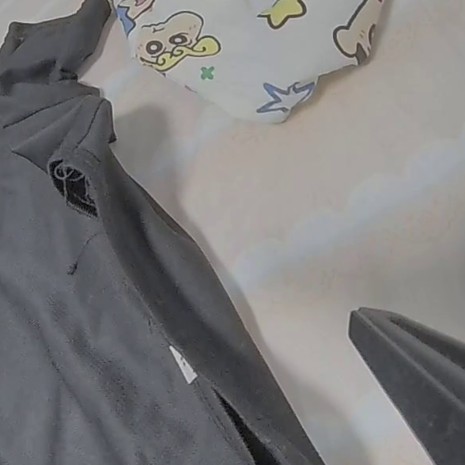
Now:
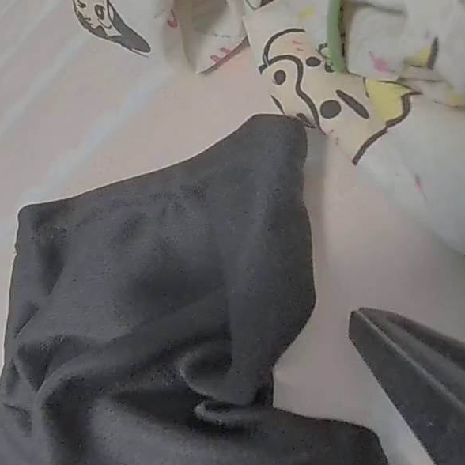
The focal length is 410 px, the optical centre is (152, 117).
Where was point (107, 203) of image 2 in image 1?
[39, 30]
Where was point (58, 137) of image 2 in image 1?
[28, 13]
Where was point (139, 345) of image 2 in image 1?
[34, 65]
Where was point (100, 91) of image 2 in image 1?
out of view
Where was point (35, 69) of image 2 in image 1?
out of view
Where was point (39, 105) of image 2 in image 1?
out of view
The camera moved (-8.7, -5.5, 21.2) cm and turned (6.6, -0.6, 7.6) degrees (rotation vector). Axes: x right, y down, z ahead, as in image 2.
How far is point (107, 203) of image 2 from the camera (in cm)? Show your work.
Same point in image 1: (39, 30)
Lens distortion: small
Corrected for the turn = (39, 30) rotated by (-6.6, 0.6, -7.6) degrees = (38, 93)
Parallax in y = 93 - 203 = -110 px
Pixels from centre = 93 - 117 = -24 px
Depth = (focal length * move down - pixels from centre * move ahead) / parallax = (410 * (-5.5) - (-24) * 21.2) / (-110) = (-2255 - (-508.8)) / (-110) = -1746.2 / (-110) = 15.9 cm
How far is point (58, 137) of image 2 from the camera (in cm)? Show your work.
Same point in image 1: (28, 13)
Lens distortion: too large to triangulate
Depth by eye ~ 21.8 cm
